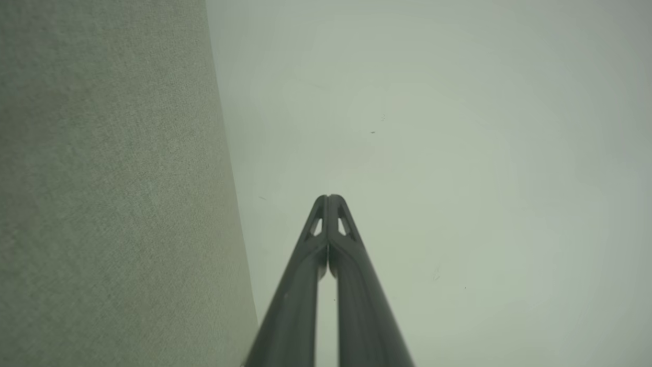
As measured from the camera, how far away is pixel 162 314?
0.653 ft

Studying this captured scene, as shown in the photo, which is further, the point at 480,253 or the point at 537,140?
the point at 480,253

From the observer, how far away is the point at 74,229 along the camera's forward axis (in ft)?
0.394

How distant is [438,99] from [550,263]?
1.829 ft

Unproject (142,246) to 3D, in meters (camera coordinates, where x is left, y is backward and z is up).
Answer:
(0.125, -0.170, -0.043)

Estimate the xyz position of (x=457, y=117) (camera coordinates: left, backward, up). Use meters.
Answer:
(-0.248, -0.480, 0.126)

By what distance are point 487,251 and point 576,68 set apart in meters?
0.434

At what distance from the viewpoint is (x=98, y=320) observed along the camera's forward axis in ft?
0.452

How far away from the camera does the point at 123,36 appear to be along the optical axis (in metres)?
0.138

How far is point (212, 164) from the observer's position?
265mm

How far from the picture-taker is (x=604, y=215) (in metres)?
0.556

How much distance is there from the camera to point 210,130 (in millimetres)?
255

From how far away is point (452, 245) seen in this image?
0.638 metres

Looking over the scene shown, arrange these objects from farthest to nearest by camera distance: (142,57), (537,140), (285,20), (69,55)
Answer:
1. (537,140)
2. (285,20)
3. (142,57)
4. (69,55)

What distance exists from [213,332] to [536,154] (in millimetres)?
635

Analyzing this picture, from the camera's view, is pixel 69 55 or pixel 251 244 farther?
pixel 251 244

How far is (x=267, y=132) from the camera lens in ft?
1.673

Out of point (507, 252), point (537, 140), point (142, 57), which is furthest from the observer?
point (507, 252)

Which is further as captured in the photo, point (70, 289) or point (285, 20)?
point (285, 20)

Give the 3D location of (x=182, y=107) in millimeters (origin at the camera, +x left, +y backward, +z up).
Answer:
(116, -201, 62)

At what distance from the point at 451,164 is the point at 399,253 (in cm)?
26.4

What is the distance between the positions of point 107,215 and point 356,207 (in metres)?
0.502

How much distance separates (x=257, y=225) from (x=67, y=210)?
0.545 metres
